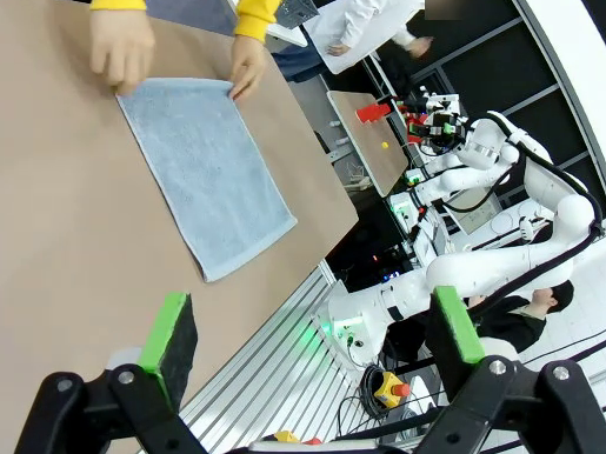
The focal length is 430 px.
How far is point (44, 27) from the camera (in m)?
0.48
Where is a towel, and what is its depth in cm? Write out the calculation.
Position in the image: (227, 207)
Endpoints: (167, 79), (253, 257)
Span in the image = √((253 - 167)² + (257 - 79)²) = 198 px
True span ≈ 33.9 cm
Distance = focal length × true span / span in the image = 430 × 33.9 / 198 = 73.6 cm
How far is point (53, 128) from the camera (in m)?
0.44
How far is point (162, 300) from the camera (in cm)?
48.1
